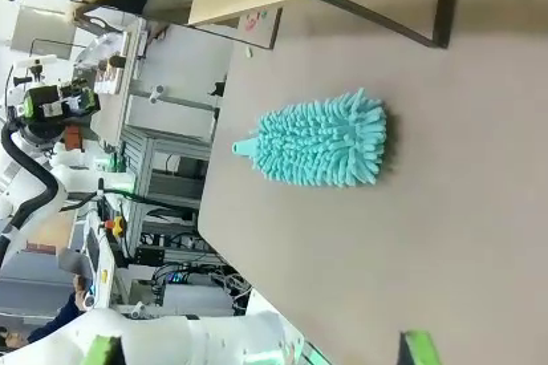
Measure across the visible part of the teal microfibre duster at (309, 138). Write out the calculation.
Physical size ~ 11.4 cm
Edge pixels: (305, 103), (316, 185)
Apparent size = sqrt((316 - 305)**2 + (185 - 103)**2) = 83 px
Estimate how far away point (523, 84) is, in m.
0.37
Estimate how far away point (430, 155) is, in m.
0.47
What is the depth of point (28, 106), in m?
0.74
